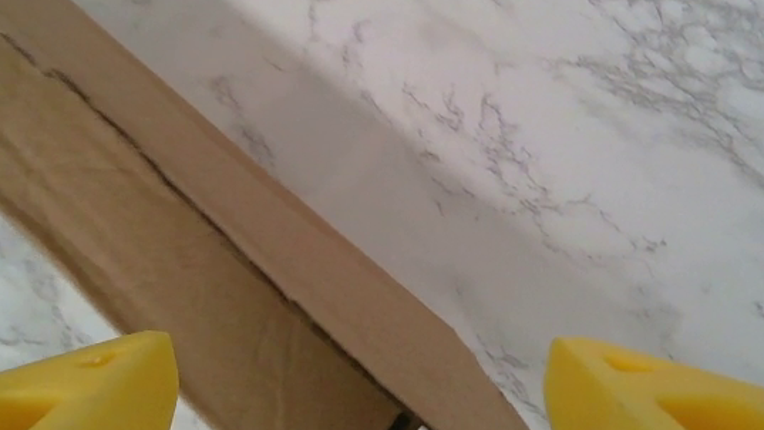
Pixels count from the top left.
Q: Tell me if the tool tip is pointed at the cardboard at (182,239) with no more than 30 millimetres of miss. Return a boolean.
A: False
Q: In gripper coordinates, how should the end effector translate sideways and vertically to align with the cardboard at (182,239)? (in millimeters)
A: 55 left, then 27 down
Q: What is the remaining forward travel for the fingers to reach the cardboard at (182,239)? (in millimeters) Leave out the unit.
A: 74
